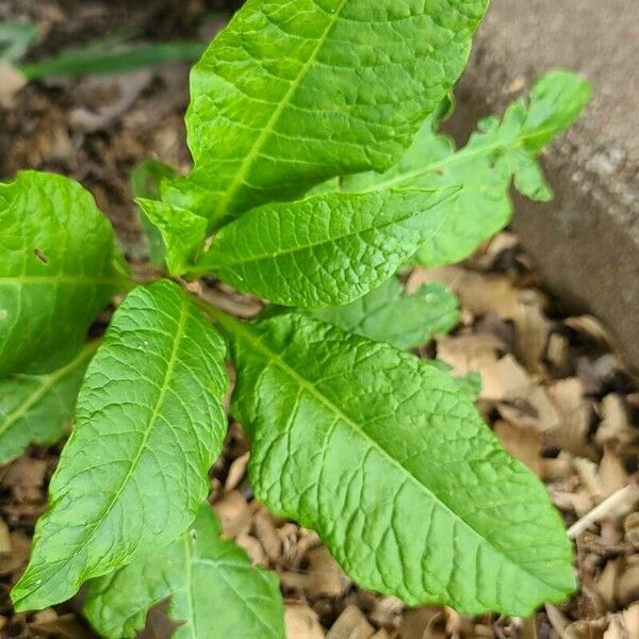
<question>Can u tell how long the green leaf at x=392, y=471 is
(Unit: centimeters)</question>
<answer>That's around 11.7 cm.</answer>
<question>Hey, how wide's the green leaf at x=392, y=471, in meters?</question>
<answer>I'd estimate 0.054 m.</answer>
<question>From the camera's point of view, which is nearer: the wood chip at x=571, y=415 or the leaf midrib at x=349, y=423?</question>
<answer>Closer: the leaf midrib</answer>
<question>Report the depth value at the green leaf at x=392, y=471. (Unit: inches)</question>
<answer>The camera is 13.5 in from the green leaf at x=392, y=471.</answer>
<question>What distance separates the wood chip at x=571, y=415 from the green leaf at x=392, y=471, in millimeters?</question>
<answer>Just about 108 mm.</answer>
